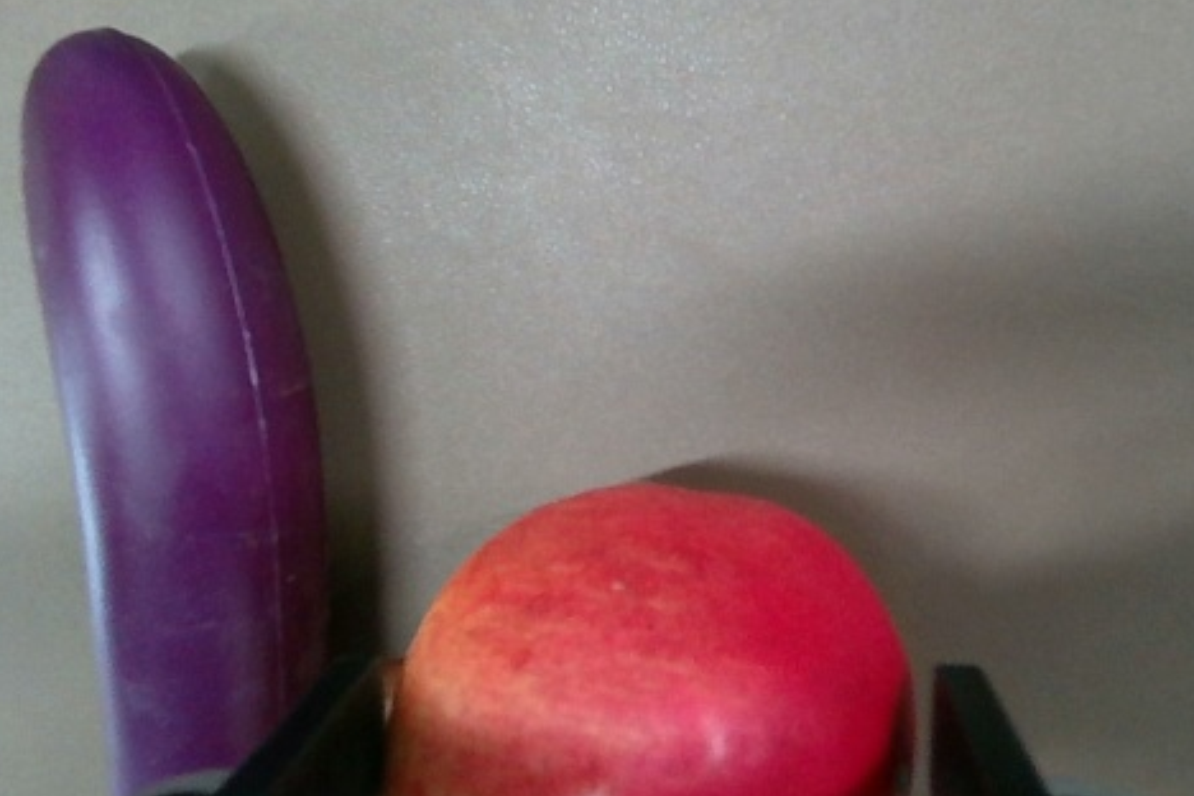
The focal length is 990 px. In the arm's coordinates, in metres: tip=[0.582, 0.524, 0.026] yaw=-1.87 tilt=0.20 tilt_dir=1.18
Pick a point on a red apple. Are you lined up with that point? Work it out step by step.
Red apple: at (649, 697)
Spot straight below the gripper: (668, 689)
Offset right in the image ≈ 0.006 m
Offset up in the image ≈ 0.017 m
Image right, in the arm's axes = (cos(yaw), sin(yaw)) = (cos(-1.87), sin(-1.87)) = (-0.295, -0.956)
Image up, in the arm's axes = (-sin(yaw), cos(yaw)) = (0.956, -0.295)
Move = offset right × image right + offset up × image up = 0.006 × (-0.295, -0.956) + 0.017 × (0.956, -0.295) = (0.014, -0.011) m
Goal = tip + move = (0.582, 0.524) + (0.014, -0.011) = (0.596, 0.513) m
Length of the move = √(0.014² + (-0.011)²) = 0.018 m
Lined up (within 0.02 m)? 0.018 < 0.02, so yes
